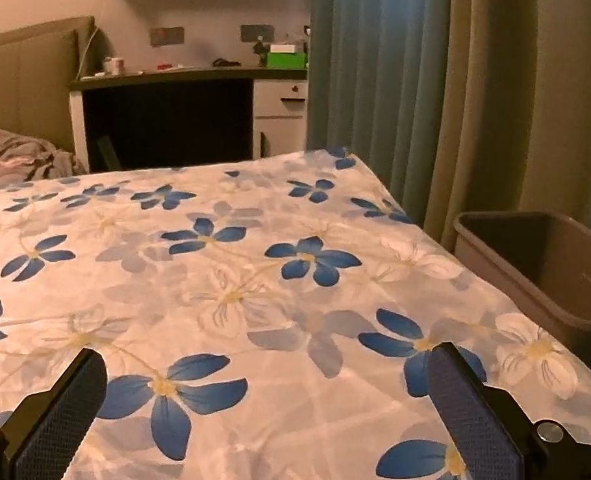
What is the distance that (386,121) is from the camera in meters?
0.86

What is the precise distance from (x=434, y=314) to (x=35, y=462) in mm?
335

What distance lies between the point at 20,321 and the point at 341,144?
3.304 ft

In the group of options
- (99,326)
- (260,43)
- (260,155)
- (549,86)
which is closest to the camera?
(99,326)

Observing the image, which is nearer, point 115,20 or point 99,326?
point 99,326

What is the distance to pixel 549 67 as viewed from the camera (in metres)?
0.44

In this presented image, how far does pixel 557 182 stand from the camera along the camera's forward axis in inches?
19.21

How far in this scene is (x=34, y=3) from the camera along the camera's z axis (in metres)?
1.38

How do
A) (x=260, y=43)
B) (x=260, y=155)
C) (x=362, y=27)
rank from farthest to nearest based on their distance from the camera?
(x=260, y=43), (x=260, y=155), (x=362, y=27)

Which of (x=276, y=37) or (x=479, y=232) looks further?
(x=276, y=37)

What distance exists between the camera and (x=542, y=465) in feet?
0.19

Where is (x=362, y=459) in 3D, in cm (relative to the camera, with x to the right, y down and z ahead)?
(4.2, 12.9, 20.7)

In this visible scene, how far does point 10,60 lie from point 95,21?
0.47 metres

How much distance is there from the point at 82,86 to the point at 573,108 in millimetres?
1473

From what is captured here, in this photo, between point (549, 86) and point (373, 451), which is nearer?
point (373, 451)

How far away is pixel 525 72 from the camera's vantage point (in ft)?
1.60

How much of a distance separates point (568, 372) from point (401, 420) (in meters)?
0.16

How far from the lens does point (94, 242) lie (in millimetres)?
435

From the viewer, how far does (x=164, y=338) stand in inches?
11.64

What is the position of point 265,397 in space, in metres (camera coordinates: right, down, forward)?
(-0.019, 0.106, 0.251)

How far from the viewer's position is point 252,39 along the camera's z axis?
5.964 feet

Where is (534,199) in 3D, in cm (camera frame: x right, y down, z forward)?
(36.8, -6.3, 52.6)

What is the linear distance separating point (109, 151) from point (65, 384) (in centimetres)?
169.7
